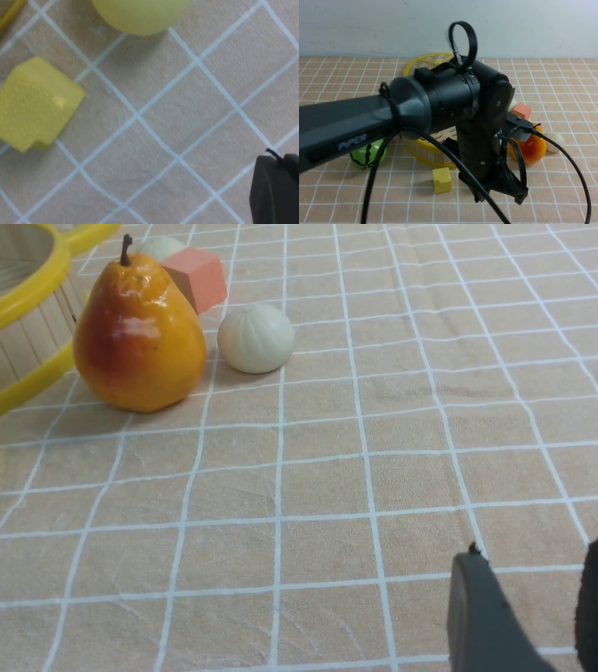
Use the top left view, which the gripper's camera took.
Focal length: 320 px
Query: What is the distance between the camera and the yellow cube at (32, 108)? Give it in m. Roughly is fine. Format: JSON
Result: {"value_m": 0.16}
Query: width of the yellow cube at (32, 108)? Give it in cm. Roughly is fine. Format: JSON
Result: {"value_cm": 4}
